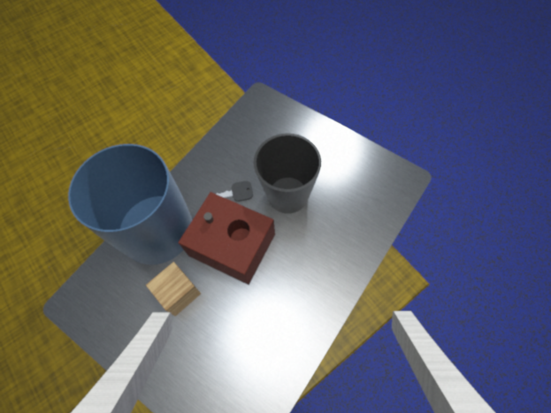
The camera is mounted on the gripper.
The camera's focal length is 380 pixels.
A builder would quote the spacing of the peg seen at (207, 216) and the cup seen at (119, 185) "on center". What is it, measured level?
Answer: roughly 7.4 cm
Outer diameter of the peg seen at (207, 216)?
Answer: roughly 0.9 cm
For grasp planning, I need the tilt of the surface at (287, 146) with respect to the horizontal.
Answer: roughly 82°
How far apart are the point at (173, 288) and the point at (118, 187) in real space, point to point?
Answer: roughly 13.4 cm
